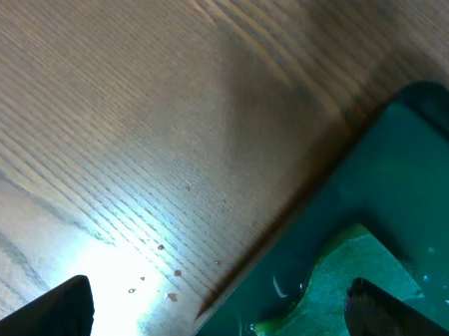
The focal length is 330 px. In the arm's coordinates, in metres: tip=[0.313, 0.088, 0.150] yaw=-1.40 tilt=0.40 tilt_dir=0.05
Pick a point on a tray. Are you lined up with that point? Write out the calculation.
Tray: pixel (437, 179)
Going straight down, the gripper lands at: (209, 210)
Offset right in the image: about 0.182 m
Offset up in the image: about 0.025 m
Image right, in the arm's axes = (cos(yaw), sin(yaw)) = (cos(-1.40), sin(-1.40)) = (0.170, -0.985)
Image up, in the arm's axes = (-sin(yaw), cos(yaw)) = (0.985, 0.170)
Move = offset right * image right + offset up * image up = 0.182 * (0.170, -0.985) + 0.025 * (0.985, 0.170) = (0.056, -0.175) m
New position = tip + move = (0.313, 0.088) + (0.056, -0.175) = (0.369, -0.087) m
Distance to move = sqrt(0.056^2 + (-0.175)^2) = 0.184 m
Lined up (within 0.02 m)? 0.184 >= 0.02, so no
